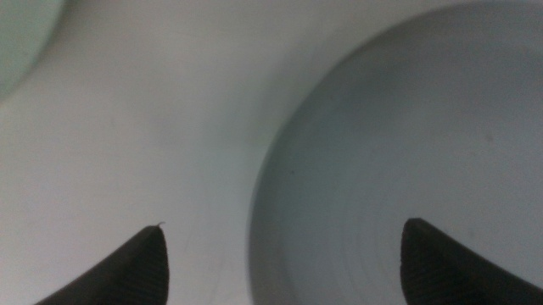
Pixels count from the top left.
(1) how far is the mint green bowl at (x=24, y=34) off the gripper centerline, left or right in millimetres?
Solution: Compared with the fingertips, the mint green bowl at (x=24, y=34) sits off to the side by 98 millimetres to the left.
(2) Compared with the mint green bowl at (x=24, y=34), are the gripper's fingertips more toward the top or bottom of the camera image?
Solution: The gripper's fingertips are closer to the bottom edge than the mint green bowl at (x=24, y=34).
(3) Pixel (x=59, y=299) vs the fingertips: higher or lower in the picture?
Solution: In the picture, pixel (x=59, y=299) appears lower than the fingertips.
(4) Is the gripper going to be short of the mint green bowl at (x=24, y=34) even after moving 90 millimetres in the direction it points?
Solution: No
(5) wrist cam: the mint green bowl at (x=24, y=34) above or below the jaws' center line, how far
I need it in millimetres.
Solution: Measured in the wrist cam image, the mint green bowl at (x=24, y=34)'s vertical distance from the end effector's aim line is 62 millimetres up.
